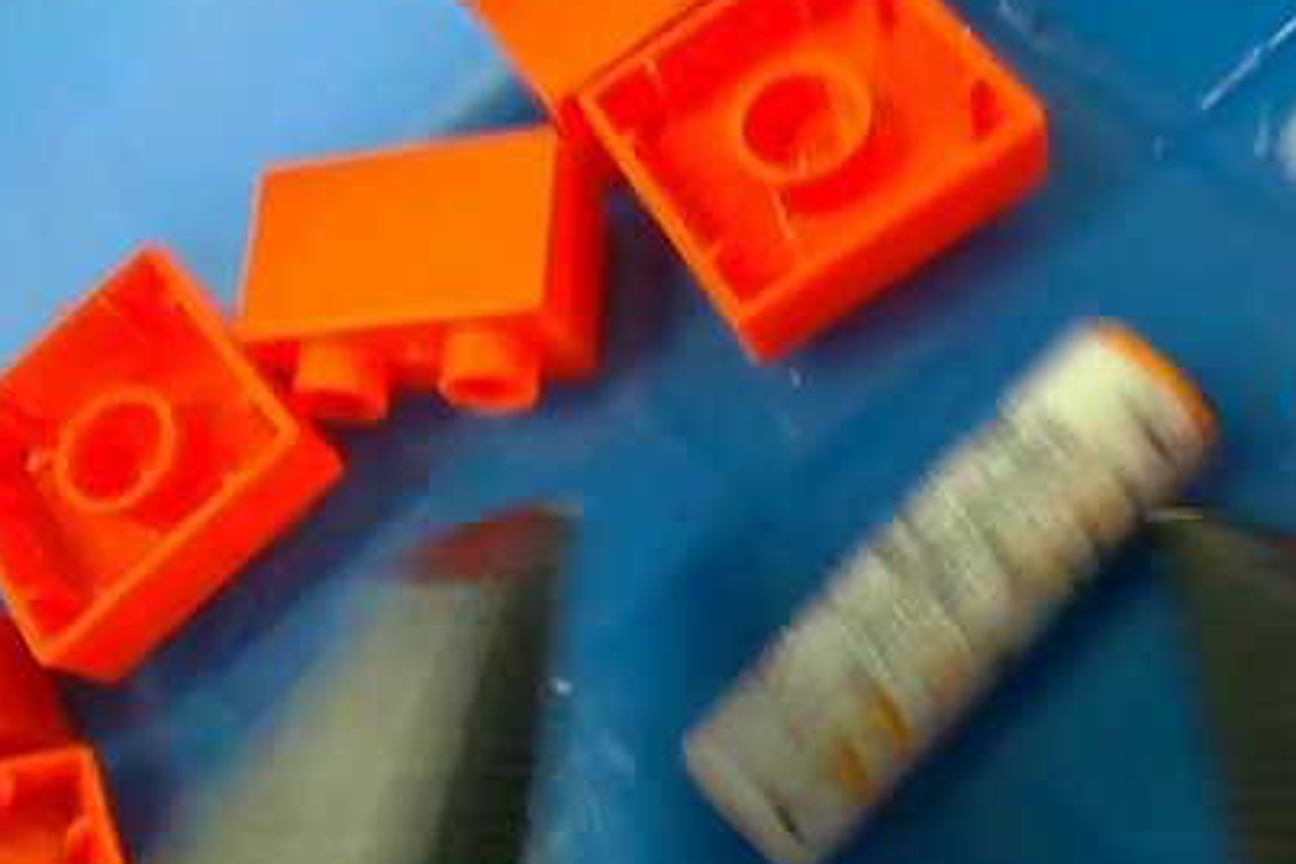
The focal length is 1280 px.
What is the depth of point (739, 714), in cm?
10.4
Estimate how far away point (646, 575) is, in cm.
12.3
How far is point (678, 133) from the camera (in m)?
0.125
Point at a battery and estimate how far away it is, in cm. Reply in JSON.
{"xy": [1097, 436], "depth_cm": 10.3}
